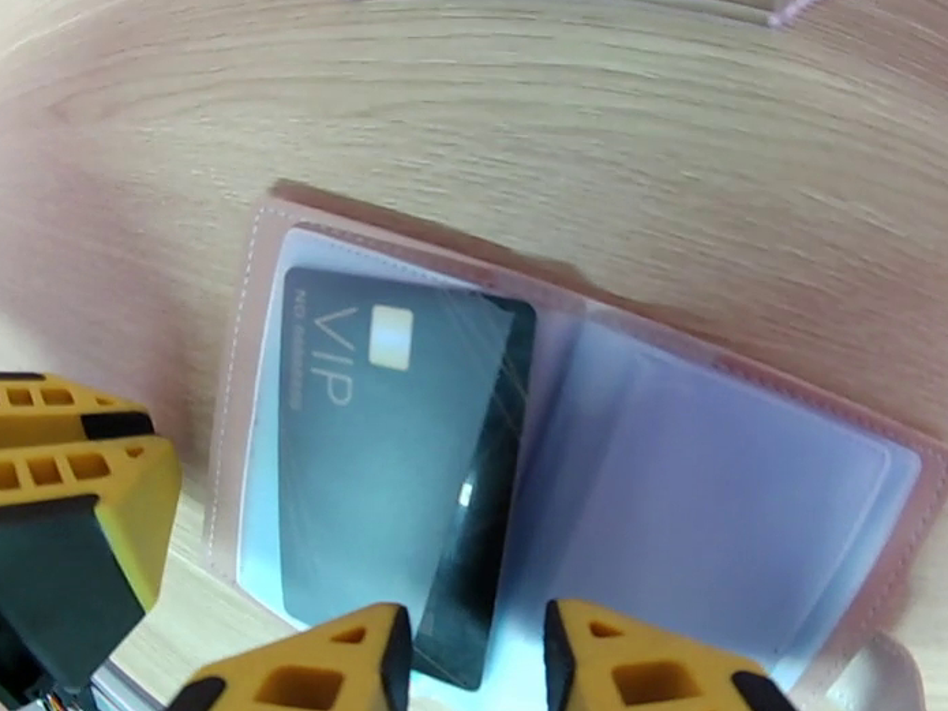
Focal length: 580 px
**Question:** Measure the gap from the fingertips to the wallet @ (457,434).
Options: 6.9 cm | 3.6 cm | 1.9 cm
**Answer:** 3.6 cm

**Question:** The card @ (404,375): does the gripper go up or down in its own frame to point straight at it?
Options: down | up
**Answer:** up

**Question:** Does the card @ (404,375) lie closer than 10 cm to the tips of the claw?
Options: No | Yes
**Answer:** Yes

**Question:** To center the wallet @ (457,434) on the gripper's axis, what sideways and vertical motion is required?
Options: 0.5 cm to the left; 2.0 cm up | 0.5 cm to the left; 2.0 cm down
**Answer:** 0.5 cm to the left; 2.0 cm up

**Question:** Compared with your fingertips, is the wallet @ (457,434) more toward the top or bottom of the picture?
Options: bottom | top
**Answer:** top

